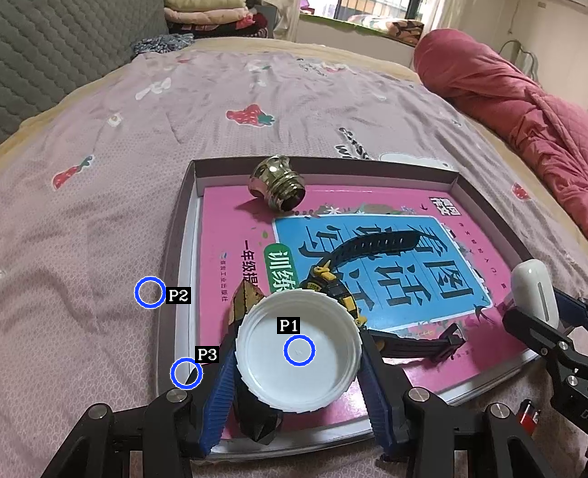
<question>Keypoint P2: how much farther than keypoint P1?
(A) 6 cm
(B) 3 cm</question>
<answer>(A) 6 cm</answer>
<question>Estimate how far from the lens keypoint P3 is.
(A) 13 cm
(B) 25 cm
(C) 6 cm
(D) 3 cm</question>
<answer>(A) 13 cm</answer>
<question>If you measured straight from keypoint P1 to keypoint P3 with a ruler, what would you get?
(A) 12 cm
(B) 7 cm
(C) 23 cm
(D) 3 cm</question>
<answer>(B) 7 cm</answer>
